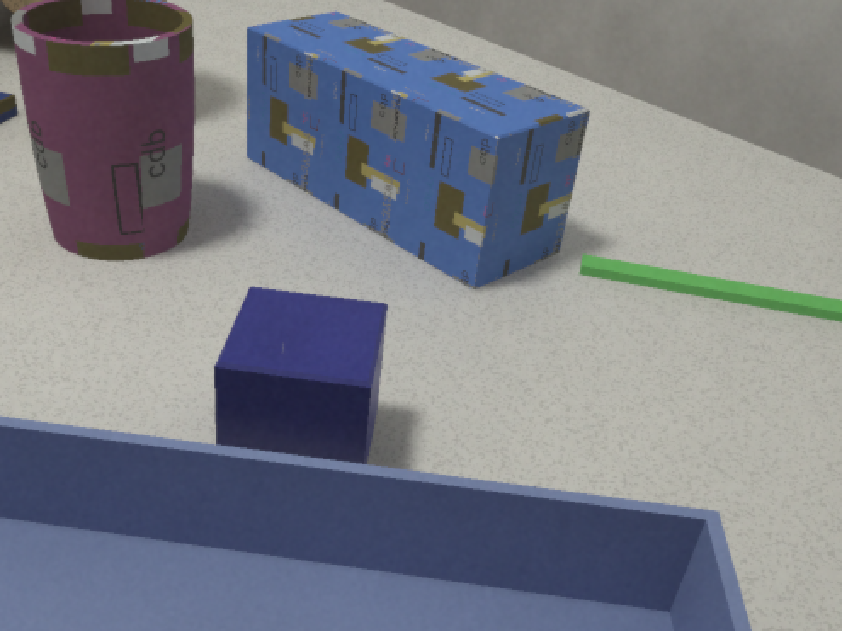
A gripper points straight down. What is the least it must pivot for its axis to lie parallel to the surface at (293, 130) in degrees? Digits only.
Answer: 0
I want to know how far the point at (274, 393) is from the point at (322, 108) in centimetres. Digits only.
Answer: 18.9
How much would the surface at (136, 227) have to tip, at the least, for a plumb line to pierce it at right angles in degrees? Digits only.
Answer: 84
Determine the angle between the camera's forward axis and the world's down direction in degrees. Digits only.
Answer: 58
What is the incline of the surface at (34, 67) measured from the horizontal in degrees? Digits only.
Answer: 89
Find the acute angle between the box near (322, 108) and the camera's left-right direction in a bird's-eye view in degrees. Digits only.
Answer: 46
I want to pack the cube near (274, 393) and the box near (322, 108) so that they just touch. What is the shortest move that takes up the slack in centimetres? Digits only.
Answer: 8.8
